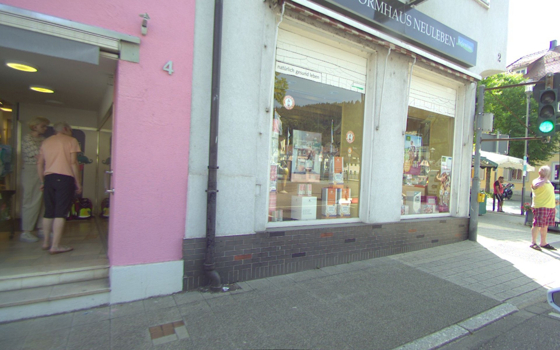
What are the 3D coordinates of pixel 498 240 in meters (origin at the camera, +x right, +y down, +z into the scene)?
(4.86, 1.38, 6.47)

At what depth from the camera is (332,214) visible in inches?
201

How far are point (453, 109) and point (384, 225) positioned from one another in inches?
134

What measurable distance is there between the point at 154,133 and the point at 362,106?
3474mm

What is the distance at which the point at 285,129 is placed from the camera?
1378cm

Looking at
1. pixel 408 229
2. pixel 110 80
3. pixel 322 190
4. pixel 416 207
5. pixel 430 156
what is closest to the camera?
pixel 110 80

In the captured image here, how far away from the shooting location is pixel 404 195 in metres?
6.23

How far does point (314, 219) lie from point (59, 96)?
18.0 ft

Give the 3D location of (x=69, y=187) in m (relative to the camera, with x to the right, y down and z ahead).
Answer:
(-2.76, 0.12, 3.73)

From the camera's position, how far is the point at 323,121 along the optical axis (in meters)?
11.7

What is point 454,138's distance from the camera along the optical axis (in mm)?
6578

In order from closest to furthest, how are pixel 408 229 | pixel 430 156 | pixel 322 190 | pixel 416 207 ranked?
pixel 322 190
pixel 408 229
pixel 416 207
pixel 430 156

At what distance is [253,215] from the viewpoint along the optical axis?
152 inches

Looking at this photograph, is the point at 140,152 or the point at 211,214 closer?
the point at 140,152

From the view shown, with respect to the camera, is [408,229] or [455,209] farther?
[455,209]

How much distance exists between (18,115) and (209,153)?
15.3 ft

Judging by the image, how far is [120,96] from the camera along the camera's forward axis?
304 centimetres

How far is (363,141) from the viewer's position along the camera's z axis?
511 cm

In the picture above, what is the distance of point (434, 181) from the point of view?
22.7 feet

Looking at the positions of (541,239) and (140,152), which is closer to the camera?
(140,152)

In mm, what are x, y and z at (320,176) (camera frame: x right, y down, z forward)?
(749, -12, 5663)

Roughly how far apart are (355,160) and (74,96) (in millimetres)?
5776

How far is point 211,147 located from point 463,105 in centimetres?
594
